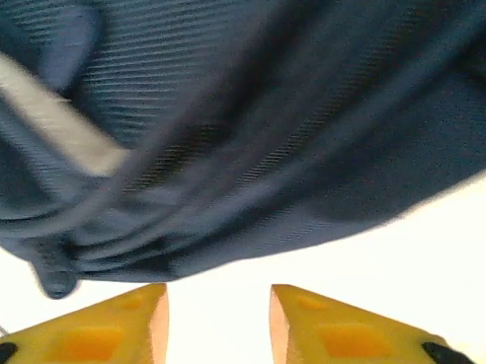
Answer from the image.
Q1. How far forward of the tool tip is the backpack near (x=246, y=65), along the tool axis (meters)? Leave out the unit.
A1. 0.021

